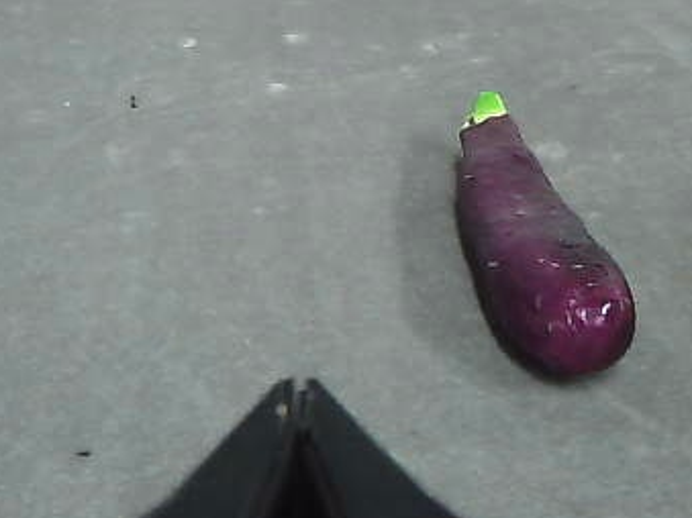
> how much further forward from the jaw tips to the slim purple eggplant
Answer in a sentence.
The axial distance from the jaws to the slim purple eggplant is 16.7 cm.
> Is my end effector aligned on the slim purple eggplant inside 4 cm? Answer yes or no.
No
